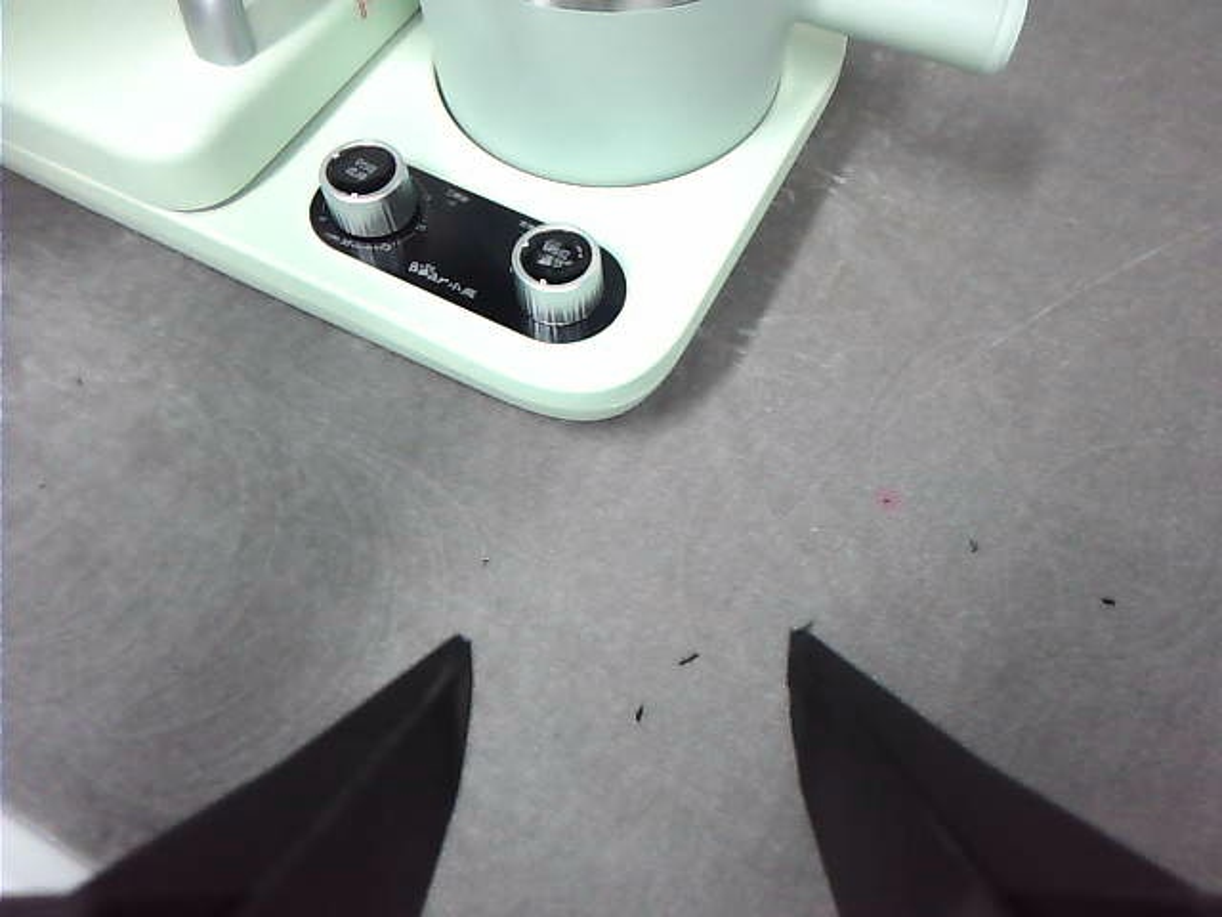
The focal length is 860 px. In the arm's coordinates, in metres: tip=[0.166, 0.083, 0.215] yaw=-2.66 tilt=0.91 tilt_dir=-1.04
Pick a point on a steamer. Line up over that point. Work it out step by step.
Steamer: pixel (602, 79)
Going straight down, the gripper lands at: (651, 843)
Error right in the picture: about -0.016 m
Error up in the picture: about 0.237 m
Picture right, in the arm's axes = (cos(yaw), sin(yaw)) = (cos(-2.66), sin(-2.66)) = (-0.886, -0.463)
Picture up, in the arm's axes = (-sin(yaw), cos(yaw)) = (0.463, -0.886)
Move = error right * picture right + error up * picture up = -0.016 * (-0.886, -0.463) + 0.237 * (0.463, -0.886) = (0.124, -0.203) m
Goal = tip + move = (0.166, 0.083) + (0.124, -0.203) = (0.290, -0.120) m
Length of the move = sqrt(0.124^2 + (-0.203)^2) = 0.238 m
Lined up already (within 0.02 m)? 0.238 >= 0.02, so no
